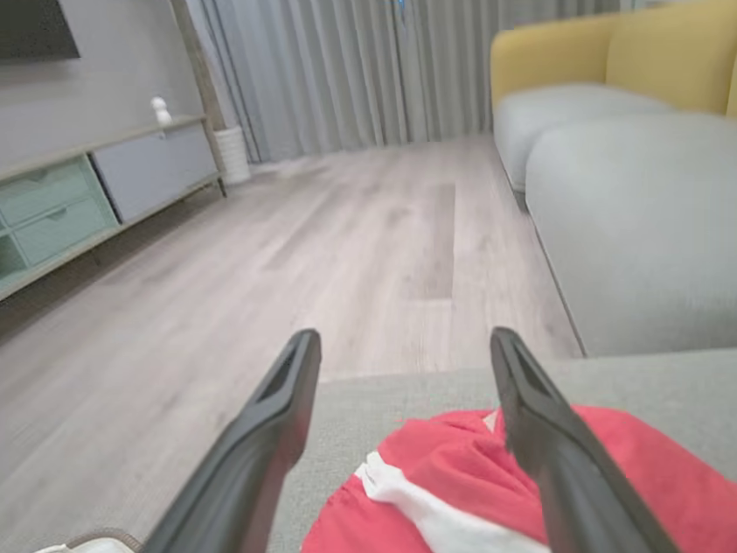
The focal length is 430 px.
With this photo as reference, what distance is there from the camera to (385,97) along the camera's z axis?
3413 mm

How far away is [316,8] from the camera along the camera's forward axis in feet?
10.641

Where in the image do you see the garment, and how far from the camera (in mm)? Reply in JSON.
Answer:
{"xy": [694, 505], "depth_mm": 144}

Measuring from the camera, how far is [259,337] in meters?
1.224

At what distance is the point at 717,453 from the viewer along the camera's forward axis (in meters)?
0.240

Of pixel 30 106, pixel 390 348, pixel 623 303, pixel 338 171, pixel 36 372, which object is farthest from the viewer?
pixel 338 171

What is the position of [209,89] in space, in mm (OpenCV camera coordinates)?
(-1018, -1200, 2917)

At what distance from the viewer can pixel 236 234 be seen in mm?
2124

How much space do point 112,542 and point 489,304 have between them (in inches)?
36.72

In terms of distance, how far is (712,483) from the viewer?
0.506 ft

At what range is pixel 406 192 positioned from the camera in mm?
2229

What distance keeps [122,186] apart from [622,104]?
208.5cm

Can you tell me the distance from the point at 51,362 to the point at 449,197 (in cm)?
165.2

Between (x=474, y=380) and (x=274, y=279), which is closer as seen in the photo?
(x=474, y=380)

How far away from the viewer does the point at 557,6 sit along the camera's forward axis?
2.941m

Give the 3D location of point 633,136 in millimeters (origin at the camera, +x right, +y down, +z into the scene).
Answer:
(660, -352, 1034)

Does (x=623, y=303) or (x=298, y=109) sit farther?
(x=298, y=109)

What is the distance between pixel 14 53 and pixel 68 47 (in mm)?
312
